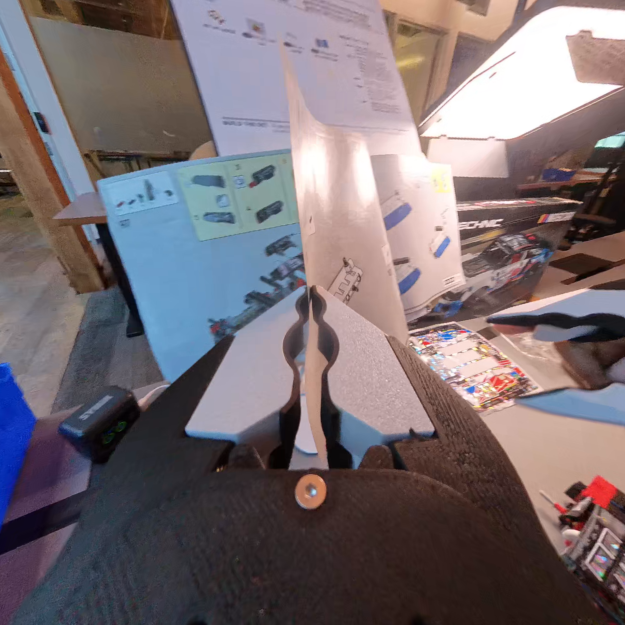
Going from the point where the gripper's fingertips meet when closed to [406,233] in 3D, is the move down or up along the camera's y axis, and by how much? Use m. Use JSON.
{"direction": "up", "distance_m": 0.087}

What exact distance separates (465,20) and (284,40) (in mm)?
5406

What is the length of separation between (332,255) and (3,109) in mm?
2398

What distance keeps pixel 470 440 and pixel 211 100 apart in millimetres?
303

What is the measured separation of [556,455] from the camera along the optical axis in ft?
1.189

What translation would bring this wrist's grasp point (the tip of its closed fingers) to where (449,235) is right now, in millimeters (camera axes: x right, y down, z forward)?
(214, -106, 257)

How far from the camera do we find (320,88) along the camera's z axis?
11.63 inches

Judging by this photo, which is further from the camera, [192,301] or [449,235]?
[449,235]

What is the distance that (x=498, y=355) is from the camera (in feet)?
1.650

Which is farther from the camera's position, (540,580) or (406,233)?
(406,233)

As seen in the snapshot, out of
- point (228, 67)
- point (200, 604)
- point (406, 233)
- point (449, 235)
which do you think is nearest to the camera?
point (200, 604)

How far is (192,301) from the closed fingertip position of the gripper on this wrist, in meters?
0.137

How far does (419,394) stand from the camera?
0.074 metres

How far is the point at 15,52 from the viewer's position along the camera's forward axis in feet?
6.971

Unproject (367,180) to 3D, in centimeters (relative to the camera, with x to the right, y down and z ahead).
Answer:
(4.4, -10.6, 21.0)

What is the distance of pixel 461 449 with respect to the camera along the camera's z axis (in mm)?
61

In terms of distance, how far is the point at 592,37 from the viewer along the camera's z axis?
0.881 feet

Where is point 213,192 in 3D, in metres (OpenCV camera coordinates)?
(-0.084, -0.102, 0.223)

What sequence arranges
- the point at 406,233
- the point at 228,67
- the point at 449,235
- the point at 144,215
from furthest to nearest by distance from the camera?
the point at 449,235
the point at 406,233
the point at 228,67
the point at 144,215

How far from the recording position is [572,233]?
101.22 inches

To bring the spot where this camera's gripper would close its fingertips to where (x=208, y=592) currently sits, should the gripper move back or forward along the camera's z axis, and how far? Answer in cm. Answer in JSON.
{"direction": "back", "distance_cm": 11.4}

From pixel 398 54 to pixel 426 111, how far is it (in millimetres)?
4731

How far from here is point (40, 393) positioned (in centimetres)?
126.0

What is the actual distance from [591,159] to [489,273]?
596.1 centimetres

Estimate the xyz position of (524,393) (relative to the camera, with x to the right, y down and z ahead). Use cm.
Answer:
(36.3, 13.8, 44.8)

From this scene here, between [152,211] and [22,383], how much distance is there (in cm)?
175.9
